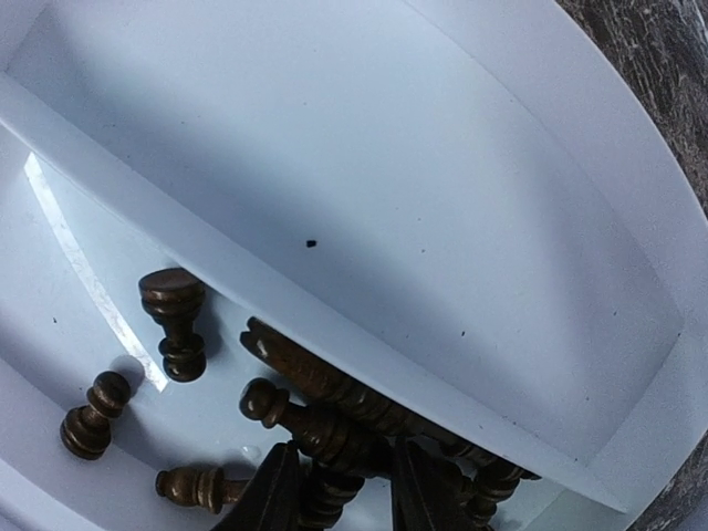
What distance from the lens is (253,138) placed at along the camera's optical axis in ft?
0.28

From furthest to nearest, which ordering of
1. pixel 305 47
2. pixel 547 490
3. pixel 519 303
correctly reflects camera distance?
pixel 547 490, pixel 519 303, pixel 305 47

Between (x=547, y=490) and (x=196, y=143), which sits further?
(x=547, y=490)

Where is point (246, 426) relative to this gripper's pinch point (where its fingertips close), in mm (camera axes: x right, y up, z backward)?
(-28, 6, -6)

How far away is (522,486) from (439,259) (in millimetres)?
102

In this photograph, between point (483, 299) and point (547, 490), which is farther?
point (547, 490)

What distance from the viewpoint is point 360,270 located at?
0.311 feet

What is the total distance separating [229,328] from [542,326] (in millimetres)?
92

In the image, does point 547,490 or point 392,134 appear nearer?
point 392,134

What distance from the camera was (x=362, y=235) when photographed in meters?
0.09

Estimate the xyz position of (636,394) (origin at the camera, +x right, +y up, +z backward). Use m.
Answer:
(0.123, -0.054, -0.120)

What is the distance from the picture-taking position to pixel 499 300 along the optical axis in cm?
10.2

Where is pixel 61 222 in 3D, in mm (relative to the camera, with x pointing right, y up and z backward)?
(-76, 12, -82)

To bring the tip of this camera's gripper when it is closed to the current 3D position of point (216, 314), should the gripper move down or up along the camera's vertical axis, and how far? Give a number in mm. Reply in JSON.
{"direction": "up", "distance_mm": 40}

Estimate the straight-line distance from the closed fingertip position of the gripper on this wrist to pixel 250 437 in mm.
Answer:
29

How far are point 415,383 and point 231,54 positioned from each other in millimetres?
92

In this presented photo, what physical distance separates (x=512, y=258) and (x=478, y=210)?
0.02 m

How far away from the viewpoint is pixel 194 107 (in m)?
0.08

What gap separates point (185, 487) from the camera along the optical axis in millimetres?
93

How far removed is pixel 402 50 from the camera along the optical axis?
85mm

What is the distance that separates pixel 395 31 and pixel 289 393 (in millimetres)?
95

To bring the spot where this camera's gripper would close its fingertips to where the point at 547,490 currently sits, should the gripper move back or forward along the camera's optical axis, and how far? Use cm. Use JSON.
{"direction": "forward", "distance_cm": 3.1}

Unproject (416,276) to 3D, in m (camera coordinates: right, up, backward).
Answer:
(0.019, -0.002, -0.097)

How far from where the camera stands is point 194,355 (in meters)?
0.09

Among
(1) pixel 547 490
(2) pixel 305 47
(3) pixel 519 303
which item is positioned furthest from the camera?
(1) pixel 547 490

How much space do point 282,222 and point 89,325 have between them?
63mm

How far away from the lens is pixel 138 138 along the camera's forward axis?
8.1 cm
